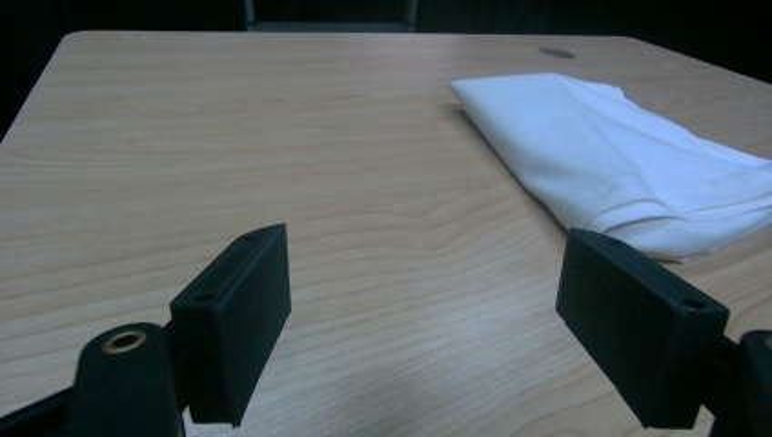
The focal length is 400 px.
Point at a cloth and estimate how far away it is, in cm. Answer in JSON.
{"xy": [621, 153], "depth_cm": 23.6}
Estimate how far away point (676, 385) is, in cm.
6.6
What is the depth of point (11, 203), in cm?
18.3
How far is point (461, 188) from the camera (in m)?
0.235
